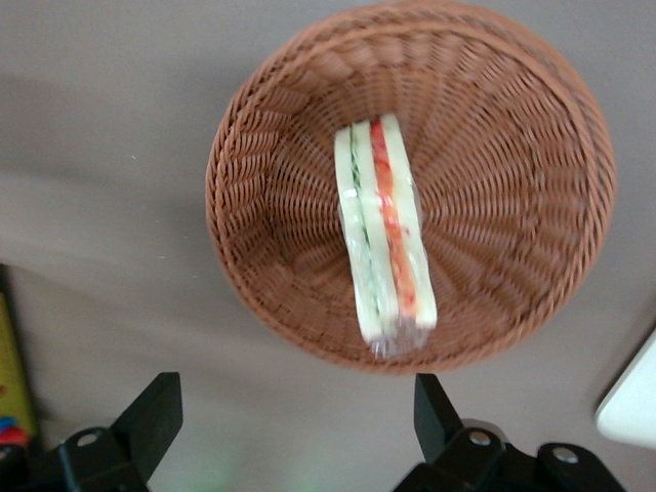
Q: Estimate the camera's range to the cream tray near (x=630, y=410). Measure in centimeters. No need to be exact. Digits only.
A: 42
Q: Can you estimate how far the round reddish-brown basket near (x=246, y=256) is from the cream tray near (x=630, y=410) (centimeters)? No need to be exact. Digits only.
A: 43
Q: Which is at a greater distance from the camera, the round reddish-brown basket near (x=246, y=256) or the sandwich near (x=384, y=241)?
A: round reddish-brown basket
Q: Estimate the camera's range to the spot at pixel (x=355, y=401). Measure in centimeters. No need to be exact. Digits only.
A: 46
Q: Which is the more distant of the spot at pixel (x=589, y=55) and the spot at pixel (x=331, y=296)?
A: spot at pixel (x=331, y=296)
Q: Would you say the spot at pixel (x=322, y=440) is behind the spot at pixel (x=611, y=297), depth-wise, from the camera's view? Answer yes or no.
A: yes
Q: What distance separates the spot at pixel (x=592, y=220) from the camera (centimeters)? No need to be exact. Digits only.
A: 28
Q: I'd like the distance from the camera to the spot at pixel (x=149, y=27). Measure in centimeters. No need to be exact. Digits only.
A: 30
